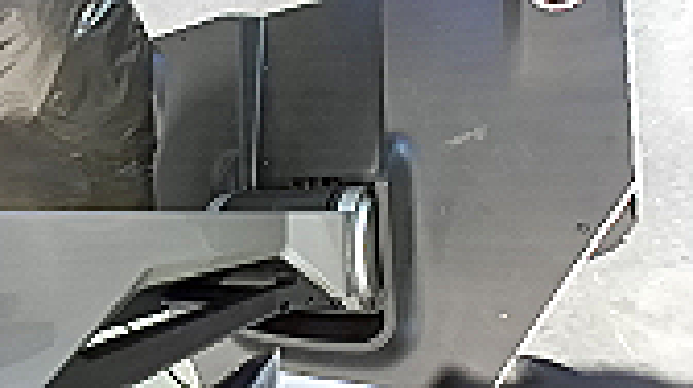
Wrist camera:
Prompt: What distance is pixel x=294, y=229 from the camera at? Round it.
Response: 0.28 m

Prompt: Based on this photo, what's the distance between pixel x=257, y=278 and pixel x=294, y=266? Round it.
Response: 0.03 m

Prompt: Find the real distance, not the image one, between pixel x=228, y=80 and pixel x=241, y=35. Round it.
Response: 0.06 m

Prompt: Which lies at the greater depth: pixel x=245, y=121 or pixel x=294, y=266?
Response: Pixel x=245, y=121

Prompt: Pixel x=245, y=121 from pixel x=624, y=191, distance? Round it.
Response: 0.41 m

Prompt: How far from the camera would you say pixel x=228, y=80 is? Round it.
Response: 0.49 m

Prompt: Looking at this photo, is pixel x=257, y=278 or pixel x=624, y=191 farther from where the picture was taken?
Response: Pixel x=624, y=191

